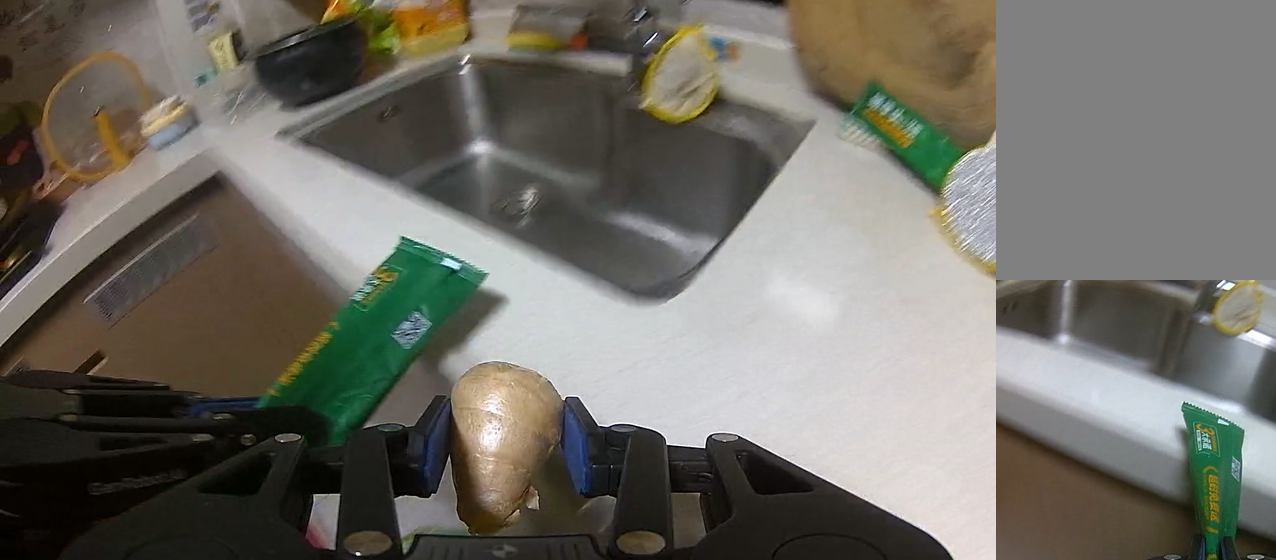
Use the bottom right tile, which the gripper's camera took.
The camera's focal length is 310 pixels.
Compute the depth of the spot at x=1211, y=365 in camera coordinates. approximately 25 in
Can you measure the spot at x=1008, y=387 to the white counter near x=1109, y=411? approximately 4 in
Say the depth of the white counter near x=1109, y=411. approximately 11 in
